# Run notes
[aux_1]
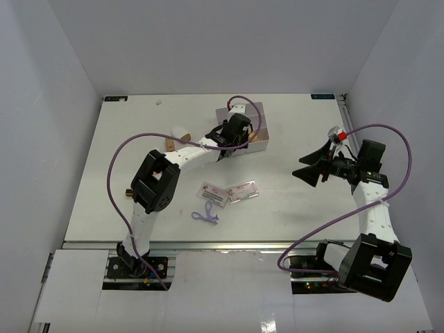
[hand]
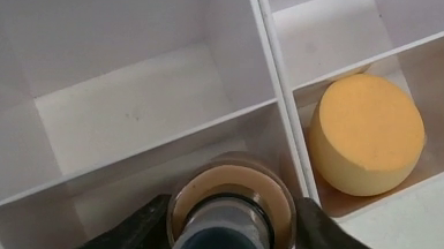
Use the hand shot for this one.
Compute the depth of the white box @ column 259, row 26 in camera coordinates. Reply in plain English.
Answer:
Close to 5.1 inches.
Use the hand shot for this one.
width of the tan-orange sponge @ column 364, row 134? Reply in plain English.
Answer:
Something like 1.5 inches.
